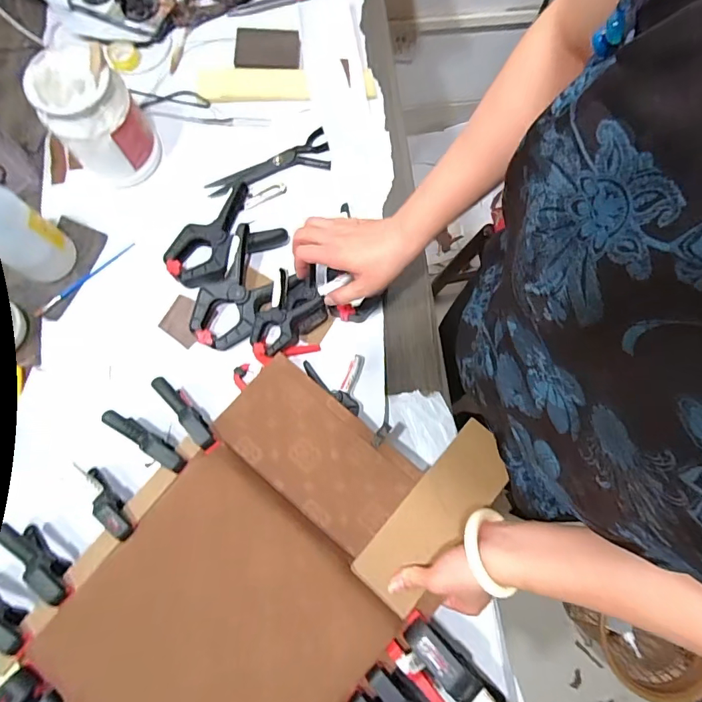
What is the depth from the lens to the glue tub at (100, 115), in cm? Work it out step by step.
Opposite edges: (37, 53), (152, 174)
Actual span across the view ≈ 23.8 cm
Span in pixels = √((152 - 37)² + (174 - 53)²) = 167 px
Focal length ≈ 440 px
Distance = focal length × actual span / span in pixels = 440 × 23.8 / 167 = 62.7 cm
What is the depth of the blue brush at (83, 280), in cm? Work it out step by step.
Opposite edges: (37, 316), (134, 245)
Actual span across the view ≈ 17.8 cm
Span in pixels = √((134 - 37)² + (316 - 245)²) = 120 px
Distance = focal length × actual span / span in pixels = 440 × 17.8 / 120 = 65.3 cm
